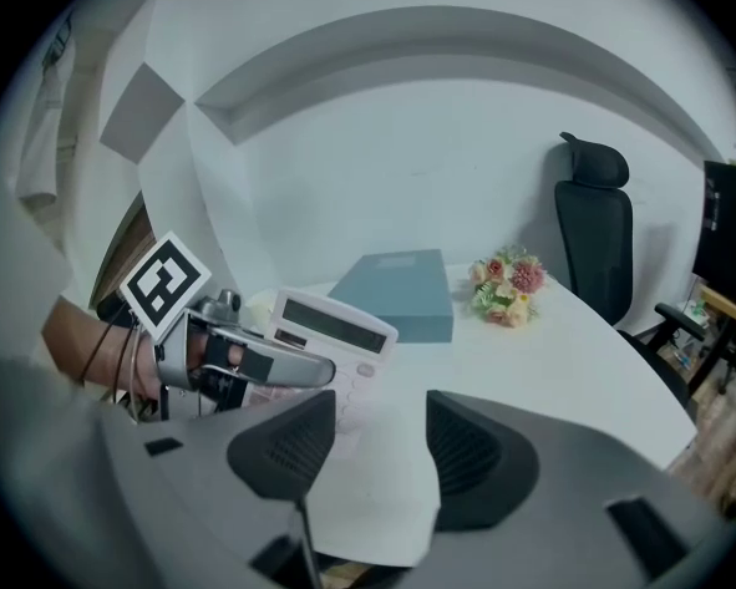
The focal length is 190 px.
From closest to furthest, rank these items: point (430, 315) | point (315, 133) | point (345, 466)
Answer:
1. point (345, 466)
2. point (430, 315)
3. point (315, 133)

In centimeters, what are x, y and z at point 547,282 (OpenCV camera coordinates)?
(43.1, -3.1, 34.4)

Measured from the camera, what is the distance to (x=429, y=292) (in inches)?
12.60

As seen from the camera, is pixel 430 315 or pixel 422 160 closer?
pixel 430 315

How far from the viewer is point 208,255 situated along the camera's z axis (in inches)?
19.24

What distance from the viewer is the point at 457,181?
0.480 meters

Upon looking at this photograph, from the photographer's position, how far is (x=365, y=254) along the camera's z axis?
0.632 meters

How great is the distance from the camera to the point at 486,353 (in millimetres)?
244

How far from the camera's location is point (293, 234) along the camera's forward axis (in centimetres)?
62.9

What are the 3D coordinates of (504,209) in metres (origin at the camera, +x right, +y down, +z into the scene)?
(0.440, -0.276, 0.491)

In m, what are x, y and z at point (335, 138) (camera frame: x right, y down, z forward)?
(-0.101, -0.466, 0.465)

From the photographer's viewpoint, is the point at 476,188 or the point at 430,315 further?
the point at 476,188

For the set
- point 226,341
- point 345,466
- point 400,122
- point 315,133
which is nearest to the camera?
point 226,341

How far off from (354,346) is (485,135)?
2.203ft

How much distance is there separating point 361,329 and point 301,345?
52 mm

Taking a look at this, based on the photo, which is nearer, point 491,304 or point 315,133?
point 491,304

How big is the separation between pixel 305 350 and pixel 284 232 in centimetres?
60.5

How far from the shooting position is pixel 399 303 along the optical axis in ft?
1.012

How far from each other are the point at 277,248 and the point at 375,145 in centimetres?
48.9

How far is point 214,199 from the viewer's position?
0.444 metres

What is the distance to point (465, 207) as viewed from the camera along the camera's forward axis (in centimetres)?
51.3

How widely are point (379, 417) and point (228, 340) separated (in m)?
0.184

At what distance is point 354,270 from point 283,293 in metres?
0.342
